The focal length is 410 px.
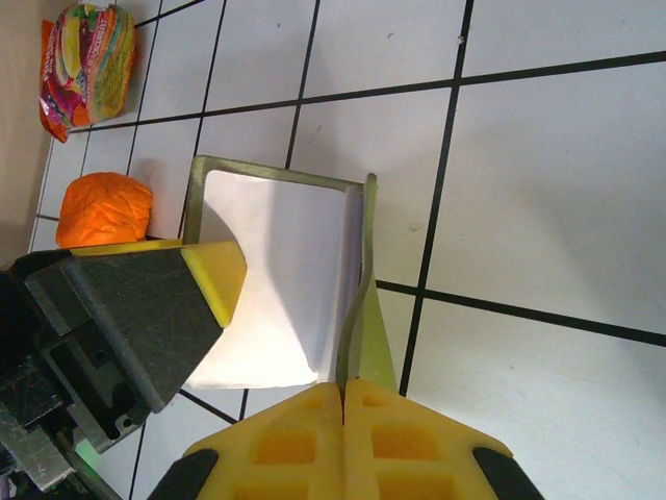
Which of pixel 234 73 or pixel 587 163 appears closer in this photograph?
pixel 587 163

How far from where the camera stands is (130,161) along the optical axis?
37.1 centimetres

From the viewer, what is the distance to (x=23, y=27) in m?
0.522

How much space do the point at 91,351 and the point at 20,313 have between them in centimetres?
2.8

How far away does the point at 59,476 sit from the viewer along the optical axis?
0.426 ft

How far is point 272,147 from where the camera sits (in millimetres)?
261

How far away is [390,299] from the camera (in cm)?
19.8

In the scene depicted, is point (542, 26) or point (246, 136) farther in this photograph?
point (246, 136)

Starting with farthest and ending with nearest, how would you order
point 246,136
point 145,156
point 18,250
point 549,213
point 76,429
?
1. point 18,250
2. point 145,156
3. point 246,136
4. point 549,213
5. point 76,429

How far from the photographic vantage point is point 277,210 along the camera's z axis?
192 mm

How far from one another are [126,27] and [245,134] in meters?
0.195

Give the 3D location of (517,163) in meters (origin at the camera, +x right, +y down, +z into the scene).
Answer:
(0.078, -0.038, 0.171)

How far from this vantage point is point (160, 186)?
1.094 feet

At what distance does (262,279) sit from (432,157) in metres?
0.098

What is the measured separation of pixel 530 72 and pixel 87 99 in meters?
0.359

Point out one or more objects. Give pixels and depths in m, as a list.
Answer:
- snack packet [92, 61]: 0.351 m
- card holder [279, 266]: 0.194 m

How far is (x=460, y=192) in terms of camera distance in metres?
0.184

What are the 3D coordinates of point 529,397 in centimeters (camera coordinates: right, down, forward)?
(7.6, 5.5, 15.8)
